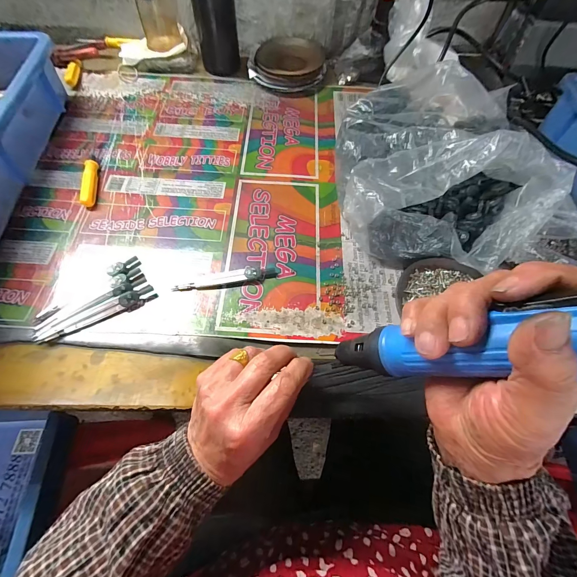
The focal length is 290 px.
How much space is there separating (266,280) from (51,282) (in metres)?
0.23

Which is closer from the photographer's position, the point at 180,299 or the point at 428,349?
the point at 428,349

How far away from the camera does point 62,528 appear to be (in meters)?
0.22

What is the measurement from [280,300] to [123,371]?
166 mm

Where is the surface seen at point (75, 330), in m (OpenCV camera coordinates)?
(-0.211, 0.041, 0.290)

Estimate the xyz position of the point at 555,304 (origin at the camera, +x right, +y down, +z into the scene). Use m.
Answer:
(0.116, 0.007, 0.127)

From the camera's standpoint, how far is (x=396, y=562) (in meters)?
0.28

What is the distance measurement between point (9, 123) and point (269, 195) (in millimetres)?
300

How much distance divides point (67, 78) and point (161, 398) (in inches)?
20.94

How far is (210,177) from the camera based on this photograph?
0.40 metres

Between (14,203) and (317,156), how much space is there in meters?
0.39

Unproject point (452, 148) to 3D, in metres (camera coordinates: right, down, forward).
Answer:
(0.189, -0.162, 0.338)

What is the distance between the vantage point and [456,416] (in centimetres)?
16.9

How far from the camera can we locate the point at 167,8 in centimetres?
48.2

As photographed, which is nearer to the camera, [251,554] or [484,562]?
[484,562]

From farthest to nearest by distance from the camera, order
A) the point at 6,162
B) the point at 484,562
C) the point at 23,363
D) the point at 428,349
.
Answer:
the point at 6,162 → the point at 23,363 → the point at 484,562 → the point at 428,349

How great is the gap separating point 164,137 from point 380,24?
0.39m

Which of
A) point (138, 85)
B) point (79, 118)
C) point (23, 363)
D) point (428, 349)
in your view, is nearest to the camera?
point (428, 349)

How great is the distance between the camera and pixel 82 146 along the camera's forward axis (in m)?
0.41

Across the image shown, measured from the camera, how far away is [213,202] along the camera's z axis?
38.1 centimetres

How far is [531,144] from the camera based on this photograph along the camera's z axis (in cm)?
31.1

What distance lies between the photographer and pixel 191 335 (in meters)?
0.29

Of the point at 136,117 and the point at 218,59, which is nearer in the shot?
the point at 136,117
